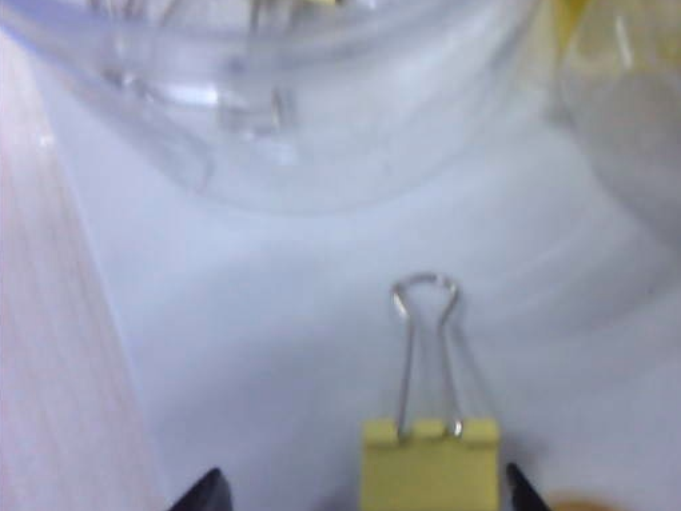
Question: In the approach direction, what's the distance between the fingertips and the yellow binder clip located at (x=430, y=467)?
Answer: 1.2 cm

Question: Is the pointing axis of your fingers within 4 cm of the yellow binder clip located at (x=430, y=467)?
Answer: Yes

